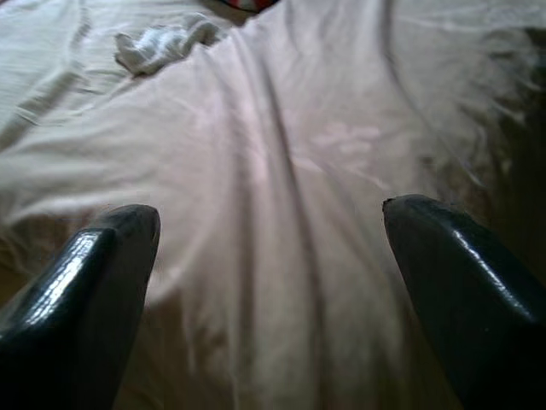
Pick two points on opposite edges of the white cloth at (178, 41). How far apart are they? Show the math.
True size ≈ 18.2 cm
Edge pixels: (116, 59), (221, 29)
Size in the image = √((221 − 116)² + (59 − 29)²) = 109 px
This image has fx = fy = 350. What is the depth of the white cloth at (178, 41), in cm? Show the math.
Distance from the camera = focal length × true size ÷ size in the image = 350 × 18.2 ÷ 109 = 58.4 cm
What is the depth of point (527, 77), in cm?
27.4
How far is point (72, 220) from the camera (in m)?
0.207
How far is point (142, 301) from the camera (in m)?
0.090
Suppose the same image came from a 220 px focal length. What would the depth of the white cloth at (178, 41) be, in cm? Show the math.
Distance from the camera = focal length × true size ÷ size in the image = 220 × 18.2 ÷ 109 = 36.7 cm
